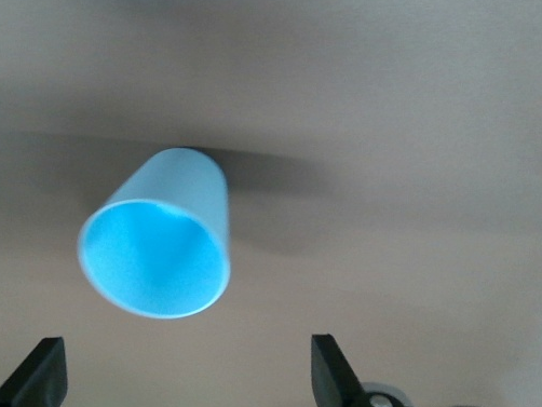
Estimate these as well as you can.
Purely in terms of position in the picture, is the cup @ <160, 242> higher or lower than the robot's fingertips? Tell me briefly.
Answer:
In the picture, the cup @ <160, 242> appears higher than the robot's fingertips.
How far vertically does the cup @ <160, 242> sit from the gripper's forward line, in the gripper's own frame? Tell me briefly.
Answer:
Approximately 0.012 m up.
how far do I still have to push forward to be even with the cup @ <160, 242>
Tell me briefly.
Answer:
Approximately 0.112 m.
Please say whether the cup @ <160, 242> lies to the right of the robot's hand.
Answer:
no
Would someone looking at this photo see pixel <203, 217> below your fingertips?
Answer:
No.
